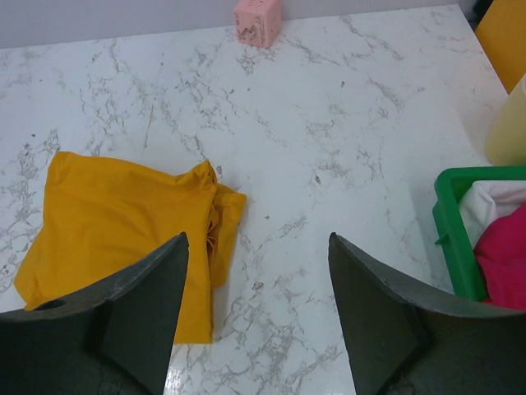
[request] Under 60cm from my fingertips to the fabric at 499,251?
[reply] yes
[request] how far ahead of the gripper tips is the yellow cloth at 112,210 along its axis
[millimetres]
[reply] 145mm
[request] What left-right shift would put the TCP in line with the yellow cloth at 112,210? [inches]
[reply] 6.5in to the left
